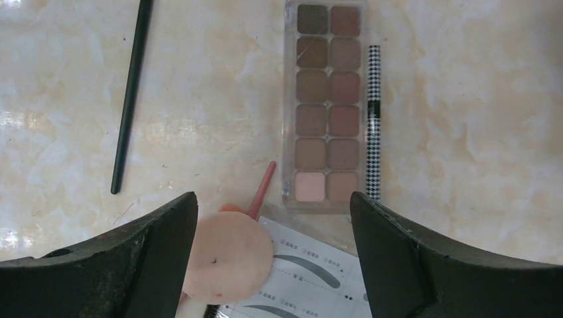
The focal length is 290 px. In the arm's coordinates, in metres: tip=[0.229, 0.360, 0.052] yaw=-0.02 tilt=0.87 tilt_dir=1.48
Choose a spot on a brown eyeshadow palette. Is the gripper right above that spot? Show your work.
Brown eyeshadow palette: at (325, 97)
Going straight down, the gripper lands at: (270, 192)
Gap right in the image ≈ 0.035 m
Gap up in the image ≈ 0.062 m
Image right, in the arm's axes = (cos(yaw), sin(yaw)) = (cos(-0.02), sin(-0.02)) = (1.000, -0.020)
Image up, in the arm's axes = (-sin(yaw), cos(yaw)) = (0.020, 1.000)
Move = gap right · image right + gap up · image up = 0.035 · (1.000, -0.020) + 0.062 · (0.020, 1.000) = (0.036, 0.061) m
Target = tip + move = (0.229, 0.360) + (0.036, 0.061) = (0.265, 0.421) m
Distance to move = √(0.036² + 0.061²) = 0.071 m
Lined up (within 0.02 m)? 0.071 ≥ 0.02, so no
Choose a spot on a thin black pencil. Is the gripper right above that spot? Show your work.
Thin black pencil: at (131, 93)
Going straight down, the gripper lands at: (270, 192)
Gap right in the image ≈ -0.087 m
Gap up in the image ≈ 0.062 m
Image right, in the arm's axes = (cos(yaw), sin(yaw)) = (cos(-0.02), sin(-0.02)) = (1.000, -0.020)
Image up, in the arm's axes = (-sin(yaw), cos(yaw)) = (0.020, 1.000)
Move = gap right · image right + gap up · image up = -0.087 · (1.000, -0.020) + 0.062 · (0.020, 1.000) = (-0.086, 0.064) m
Target = tip + move = (0.229, 0.360) + (-0.086, 0.064) = (0.143, 0.424) m
Distance to move = √((-0.086)² + 0.064²) = 0.107 m
Lined up (within 0.02 m)? 0.107 ≥ 0.02, so no
